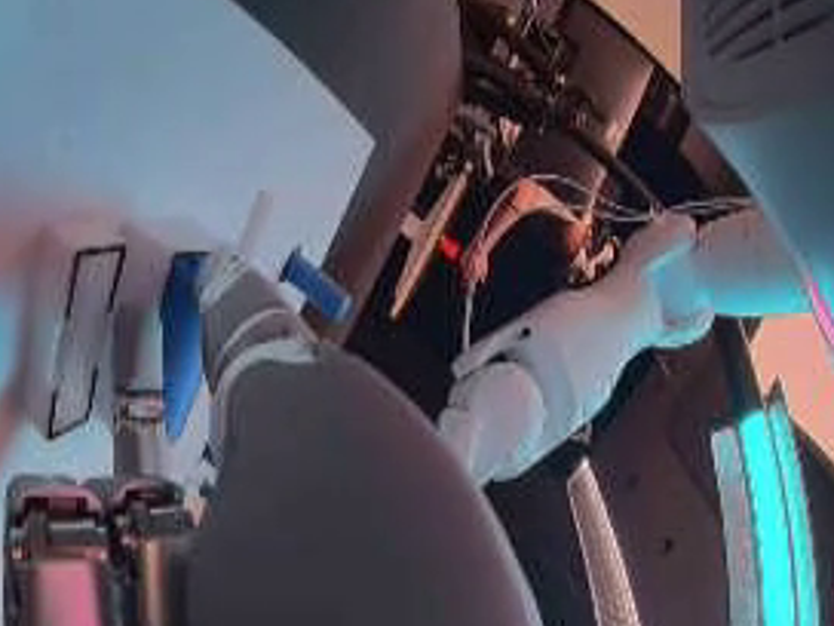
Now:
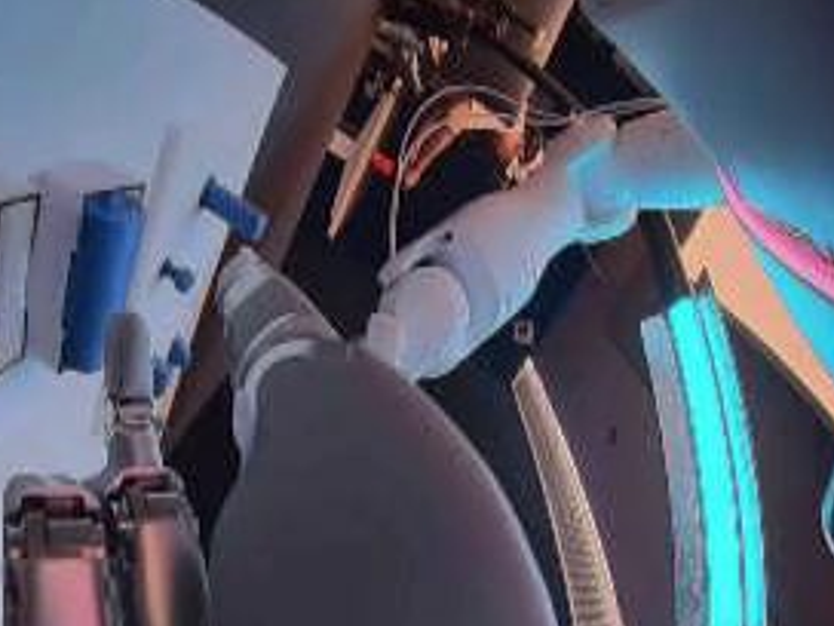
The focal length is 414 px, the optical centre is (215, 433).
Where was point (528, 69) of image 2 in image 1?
[608, 162]
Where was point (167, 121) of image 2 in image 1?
[259, 185]
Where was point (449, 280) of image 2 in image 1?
[525, 379]
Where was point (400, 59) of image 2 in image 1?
[471, 142]
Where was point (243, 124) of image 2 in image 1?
[330, 197]
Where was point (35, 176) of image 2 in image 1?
[119, 227]
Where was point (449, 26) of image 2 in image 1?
[529, 112]
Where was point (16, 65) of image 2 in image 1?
[110, 100]
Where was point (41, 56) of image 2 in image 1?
[137, 94]
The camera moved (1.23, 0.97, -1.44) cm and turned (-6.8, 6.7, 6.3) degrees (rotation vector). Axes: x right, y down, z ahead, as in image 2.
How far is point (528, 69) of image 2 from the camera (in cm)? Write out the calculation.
In image 1: (608, 162)
Lens distortion: too large to triangulate
Depth ~ 42.5 cm
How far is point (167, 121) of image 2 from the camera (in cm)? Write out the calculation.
In image 1: (259, 185)
Lens distortion: too large to triangulate
Depth ~ 17.8 cm
